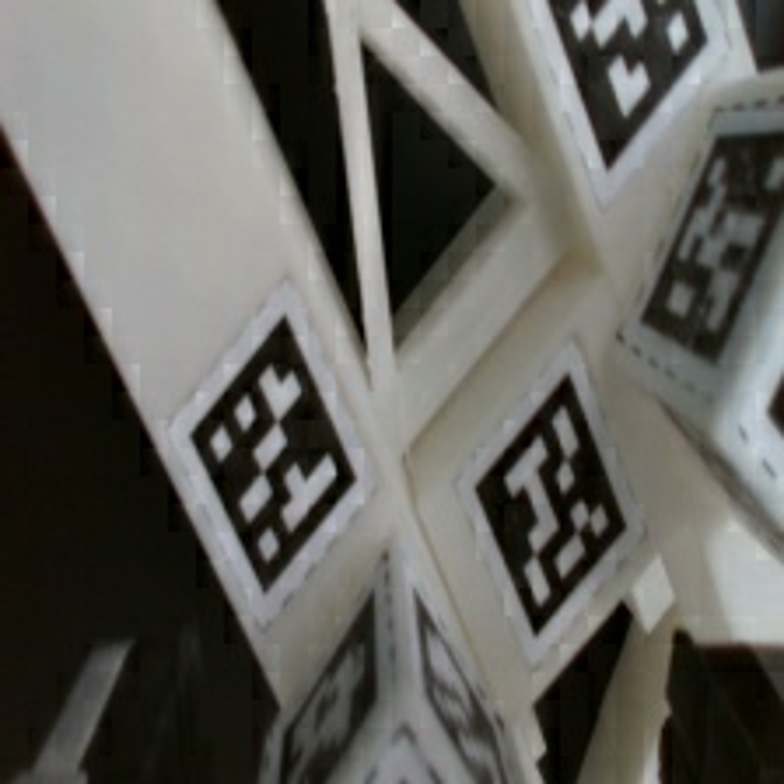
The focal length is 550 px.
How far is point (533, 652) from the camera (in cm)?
10.4
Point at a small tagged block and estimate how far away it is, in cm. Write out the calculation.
Pixel: (547, 495)
Endpoints: (477, 532), (625, 479)
Size in pixels = √((625 - 477)² + (532 - 479)²) = 157 px
Physical size ≈ 2.7 cm
Distance from the camera = focal length × physical size / size in pixels = 550 × 2.7 / 157 = 9.5 cm
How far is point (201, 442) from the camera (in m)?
0.093
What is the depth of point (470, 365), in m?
0.105
